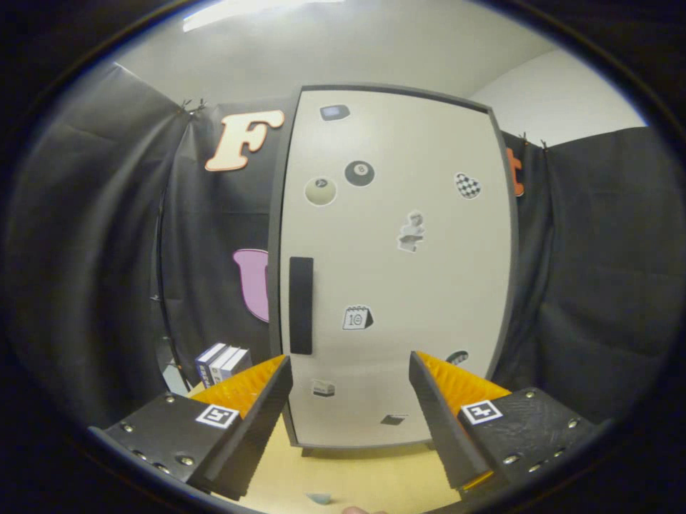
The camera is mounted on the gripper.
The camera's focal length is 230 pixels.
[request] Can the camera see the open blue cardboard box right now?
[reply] no
[request] Point to the dark vertical handle, then give the depth in cm. It may not be in the frame, in which case answer "NOT_FOUND".
[reply] x=300, y=305, 30.4 cm
